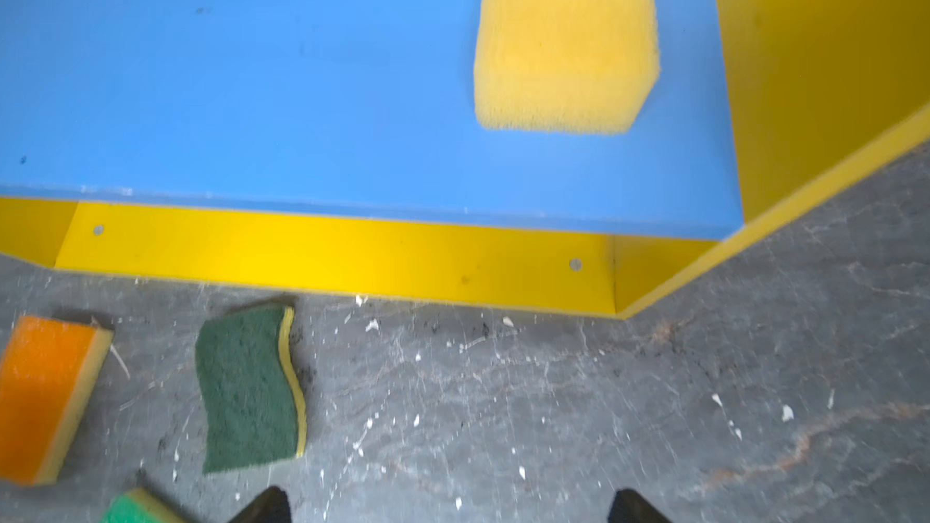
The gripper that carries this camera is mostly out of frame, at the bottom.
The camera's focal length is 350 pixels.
Operator: Ignoring left-right and up-down, how far ahead of the fingers along the tool axis is the yellow sponge at (568, 65)? No need to be exact. Tell me briefly.
Robot: 4 inches or so.
Operator: in the cam frame, jaws up or down toward the yellow sponge at (568, 65)
Use a full sentence.
Robot: Shift up, then it points at the yellow sponge at (568, 65).
Operator: Identify whether the yellow sponge at (568, 65) is left or right of the gripper in the image. Tell me briefly.
Robot: Right, as far as I can tell.
